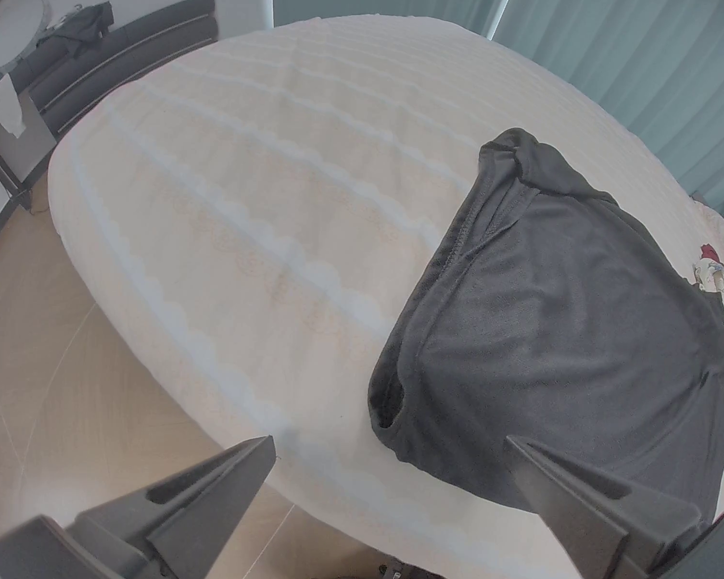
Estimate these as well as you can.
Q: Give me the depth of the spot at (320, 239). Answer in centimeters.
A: 16.0
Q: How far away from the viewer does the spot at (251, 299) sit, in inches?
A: 5.5
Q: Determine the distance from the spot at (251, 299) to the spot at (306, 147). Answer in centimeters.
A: 14.5
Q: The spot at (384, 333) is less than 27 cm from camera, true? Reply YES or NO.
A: YES.
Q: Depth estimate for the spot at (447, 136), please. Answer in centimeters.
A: 24.0
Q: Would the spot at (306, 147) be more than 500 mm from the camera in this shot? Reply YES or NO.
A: NO.
